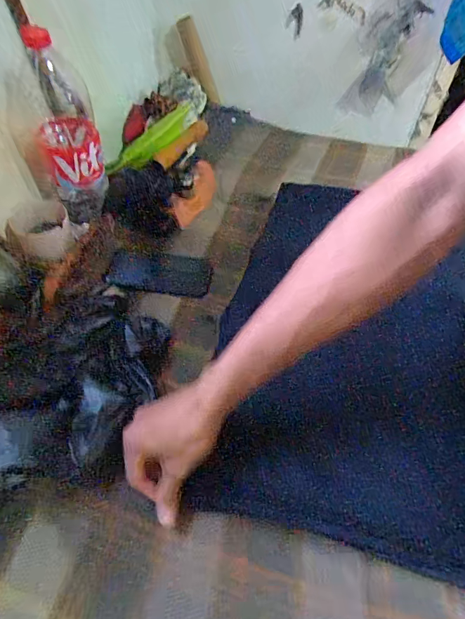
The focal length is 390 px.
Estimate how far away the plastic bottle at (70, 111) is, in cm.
57.6
